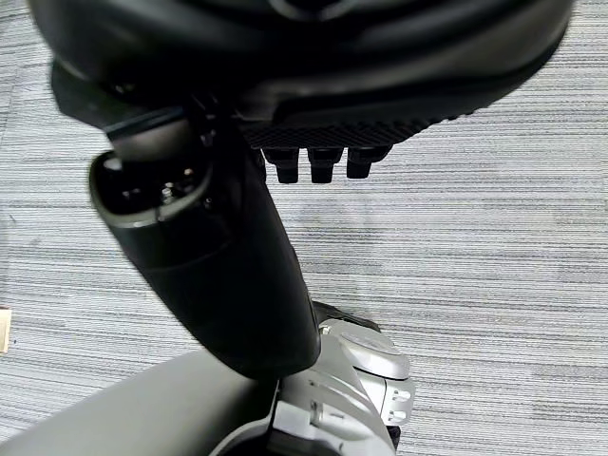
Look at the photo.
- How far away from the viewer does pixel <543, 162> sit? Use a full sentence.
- The camera sees pixel <543, 162> at a depth of 23.3 inches.
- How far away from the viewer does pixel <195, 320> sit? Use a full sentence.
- The camera sees pixel <195, 320> at a depth of 2.8 inches.
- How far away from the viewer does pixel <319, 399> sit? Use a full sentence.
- The camera sees pixel <319, 399> at a depth of 5.6 inches.
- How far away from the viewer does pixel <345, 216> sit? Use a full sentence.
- The camera sees pixel <345, 216> at a depth of 25.0 inches.
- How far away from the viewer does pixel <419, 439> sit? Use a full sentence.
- The camera sees pixel <419, 439> at a depth of 22.4 inches.
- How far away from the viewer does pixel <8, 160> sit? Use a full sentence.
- The camera sees pixel <8, 160> at a depth of 31.5 inches.
